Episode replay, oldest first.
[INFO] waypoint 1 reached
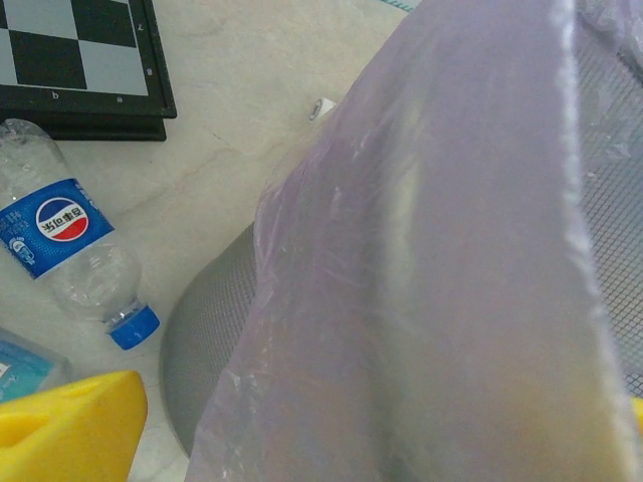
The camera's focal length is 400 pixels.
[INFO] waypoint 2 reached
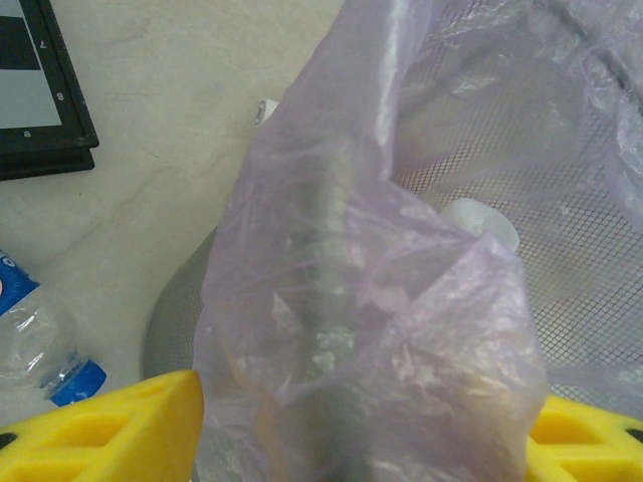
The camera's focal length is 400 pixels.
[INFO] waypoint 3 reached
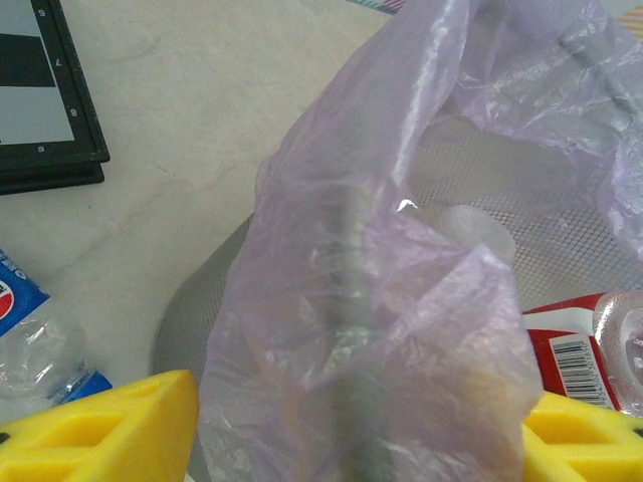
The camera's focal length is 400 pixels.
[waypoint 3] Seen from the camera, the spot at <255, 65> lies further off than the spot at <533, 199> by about 20 cm.
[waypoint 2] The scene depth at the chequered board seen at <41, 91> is 26 cm.
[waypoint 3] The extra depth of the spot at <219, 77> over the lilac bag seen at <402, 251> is 34 cm.
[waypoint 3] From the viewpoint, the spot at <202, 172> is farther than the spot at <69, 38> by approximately 7 cm.
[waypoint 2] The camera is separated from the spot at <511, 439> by 6 cm.
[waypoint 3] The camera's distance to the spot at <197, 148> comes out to 37 cm.
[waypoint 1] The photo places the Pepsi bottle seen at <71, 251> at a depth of 23 cm.
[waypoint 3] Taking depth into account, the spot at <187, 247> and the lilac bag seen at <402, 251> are 30 cm apart.
